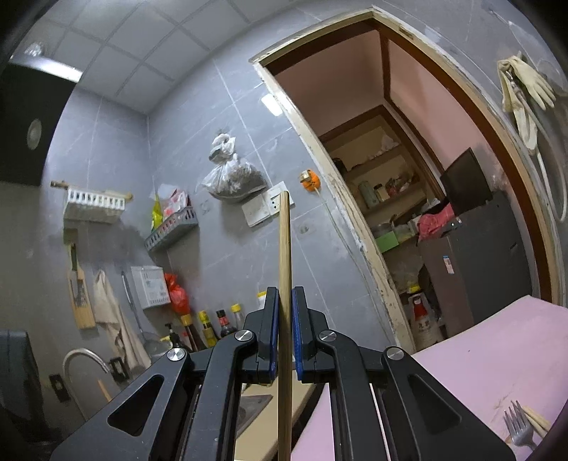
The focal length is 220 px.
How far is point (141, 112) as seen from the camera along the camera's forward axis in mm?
1071

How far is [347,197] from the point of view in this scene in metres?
0.632

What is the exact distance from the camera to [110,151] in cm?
77.0

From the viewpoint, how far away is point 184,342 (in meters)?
0.635

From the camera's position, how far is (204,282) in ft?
2.638

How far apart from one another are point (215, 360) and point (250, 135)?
2.681 ft

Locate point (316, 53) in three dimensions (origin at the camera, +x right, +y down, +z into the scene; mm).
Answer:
(181, -948, 817)

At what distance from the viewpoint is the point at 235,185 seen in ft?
2.188

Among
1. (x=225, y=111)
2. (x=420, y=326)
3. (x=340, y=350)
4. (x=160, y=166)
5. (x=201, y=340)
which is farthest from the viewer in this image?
(x=420, y=326)

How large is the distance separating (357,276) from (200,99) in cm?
107.6

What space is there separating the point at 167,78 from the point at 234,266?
4.007 feet

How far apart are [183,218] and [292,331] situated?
75.8 cm

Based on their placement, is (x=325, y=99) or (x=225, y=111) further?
(x=325, y=99)

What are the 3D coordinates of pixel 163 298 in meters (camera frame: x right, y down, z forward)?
(-0.439, 0.231, 0.705)

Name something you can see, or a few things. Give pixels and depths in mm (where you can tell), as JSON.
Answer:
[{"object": "wooden stick handle", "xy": [285, 262], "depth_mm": 126}, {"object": "metal fork", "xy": [519, 426]}]

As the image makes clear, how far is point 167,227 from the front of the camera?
0.748 meters

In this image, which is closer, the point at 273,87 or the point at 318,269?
the point at 318,269

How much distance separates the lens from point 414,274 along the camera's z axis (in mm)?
1598
